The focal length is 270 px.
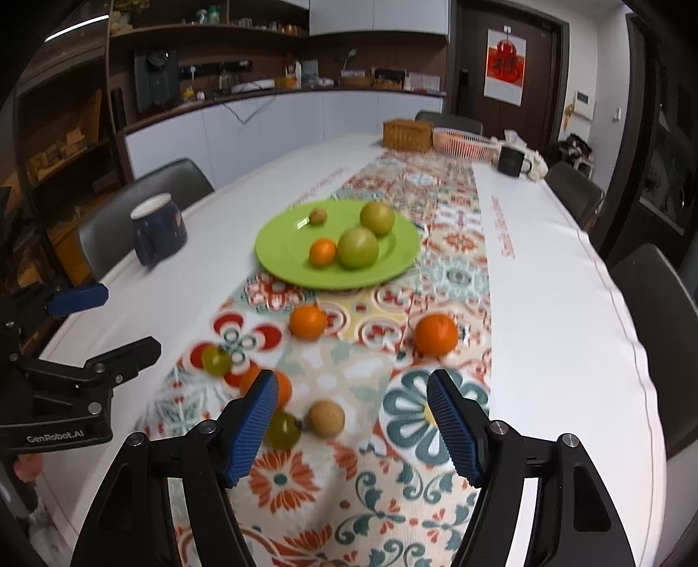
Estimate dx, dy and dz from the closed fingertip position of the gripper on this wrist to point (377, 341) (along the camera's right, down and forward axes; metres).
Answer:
(0.021, 0.002, 0.118)

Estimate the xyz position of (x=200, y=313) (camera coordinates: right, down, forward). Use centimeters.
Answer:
(-17.1, 1.5, 26.9)

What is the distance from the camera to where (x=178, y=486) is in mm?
138

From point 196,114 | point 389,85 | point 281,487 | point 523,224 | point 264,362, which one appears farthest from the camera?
point 389,85

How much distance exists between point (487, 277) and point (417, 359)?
16.8 cm

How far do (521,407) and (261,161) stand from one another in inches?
60.65

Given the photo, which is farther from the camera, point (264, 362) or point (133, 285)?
point (133, 285)

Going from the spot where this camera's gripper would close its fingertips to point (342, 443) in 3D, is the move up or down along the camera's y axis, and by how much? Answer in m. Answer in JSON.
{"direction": "down", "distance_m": 0.069}

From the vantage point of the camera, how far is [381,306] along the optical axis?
0.28m

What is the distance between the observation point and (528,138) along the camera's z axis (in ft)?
5.25

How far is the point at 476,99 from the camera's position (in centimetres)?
157.4

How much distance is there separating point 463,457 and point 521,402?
0.569ft

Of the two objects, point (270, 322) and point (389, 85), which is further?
point (389, 85)

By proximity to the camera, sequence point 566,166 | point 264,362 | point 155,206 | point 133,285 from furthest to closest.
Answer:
point 566,166 > point 155,206 > point 133,285 > point 264,362

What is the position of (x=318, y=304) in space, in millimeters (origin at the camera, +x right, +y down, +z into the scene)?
(-36, 4, 281)

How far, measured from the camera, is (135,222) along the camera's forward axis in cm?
28.8

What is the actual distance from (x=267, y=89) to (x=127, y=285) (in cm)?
139.1

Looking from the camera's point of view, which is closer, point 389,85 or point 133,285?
point 133,285

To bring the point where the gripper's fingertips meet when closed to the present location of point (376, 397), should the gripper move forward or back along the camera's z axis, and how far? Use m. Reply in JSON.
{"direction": "forward", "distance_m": 0.077}

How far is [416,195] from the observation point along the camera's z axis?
0.50 metres

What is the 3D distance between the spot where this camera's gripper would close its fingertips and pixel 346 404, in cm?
8.7

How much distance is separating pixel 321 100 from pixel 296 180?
157.0 centimetres

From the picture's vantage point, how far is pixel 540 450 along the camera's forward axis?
63 mm

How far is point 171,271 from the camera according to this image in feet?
1.07

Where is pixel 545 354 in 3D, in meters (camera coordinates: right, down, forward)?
(0.206, 0.058, 0.231)

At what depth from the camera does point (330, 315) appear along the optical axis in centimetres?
27.1

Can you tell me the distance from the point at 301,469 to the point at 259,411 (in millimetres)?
104
